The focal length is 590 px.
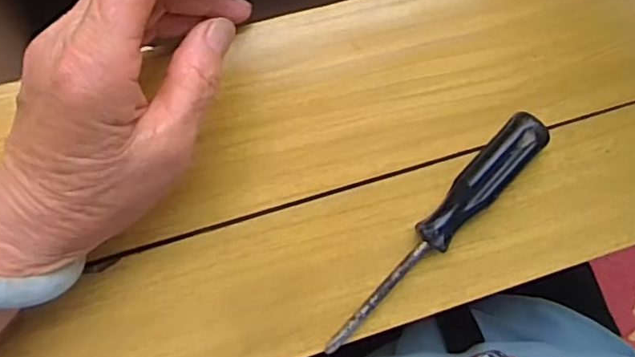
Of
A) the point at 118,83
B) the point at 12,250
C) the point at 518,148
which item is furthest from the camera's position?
the point at 518,148

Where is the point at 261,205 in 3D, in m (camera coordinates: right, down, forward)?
(-0.028, 0.014, 0.308)

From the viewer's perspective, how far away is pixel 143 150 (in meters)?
0.239

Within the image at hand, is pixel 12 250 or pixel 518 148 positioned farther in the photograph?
pixel 518 148

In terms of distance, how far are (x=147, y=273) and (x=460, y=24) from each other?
0.206m

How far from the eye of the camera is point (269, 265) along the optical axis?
30.8 centimetres

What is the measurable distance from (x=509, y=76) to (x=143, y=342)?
0.233m

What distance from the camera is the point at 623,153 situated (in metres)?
0.312

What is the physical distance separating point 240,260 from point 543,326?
30.9 cm

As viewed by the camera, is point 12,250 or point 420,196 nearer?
point 12,250

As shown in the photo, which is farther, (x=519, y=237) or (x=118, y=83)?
(x=519, y=237)

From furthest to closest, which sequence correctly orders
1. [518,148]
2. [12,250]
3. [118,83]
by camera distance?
[518,148] > [12,250] > [118,83]

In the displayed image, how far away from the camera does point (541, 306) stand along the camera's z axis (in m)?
0.508

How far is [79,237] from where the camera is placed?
0.819 ft

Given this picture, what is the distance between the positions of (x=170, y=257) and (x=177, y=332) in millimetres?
37

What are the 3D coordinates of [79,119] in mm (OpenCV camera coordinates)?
(-85, -22, 223)

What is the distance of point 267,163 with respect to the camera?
30.8cm

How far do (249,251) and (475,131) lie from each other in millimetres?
135

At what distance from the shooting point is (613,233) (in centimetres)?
31.2

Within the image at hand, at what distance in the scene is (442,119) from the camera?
30.9 centimetres

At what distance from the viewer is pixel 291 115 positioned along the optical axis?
30.8cm

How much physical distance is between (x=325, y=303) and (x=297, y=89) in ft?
0.368

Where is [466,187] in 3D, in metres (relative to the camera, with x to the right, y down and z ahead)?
(0.075, 0.004, 0.292)
